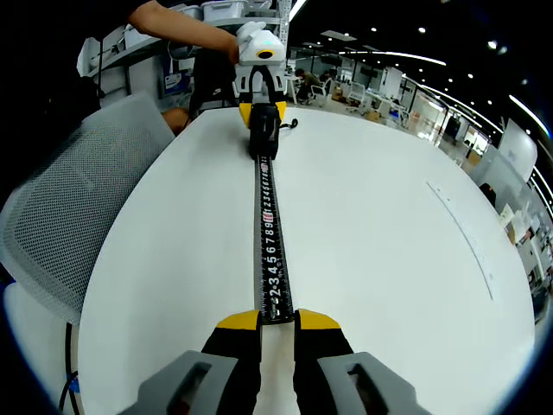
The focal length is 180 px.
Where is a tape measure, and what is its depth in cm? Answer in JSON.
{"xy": [275, 296], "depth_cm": 12.6}
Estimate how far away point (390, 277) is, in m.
0.154
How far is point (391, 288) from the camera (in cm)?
14.7
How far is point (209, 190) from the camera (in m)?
0.214
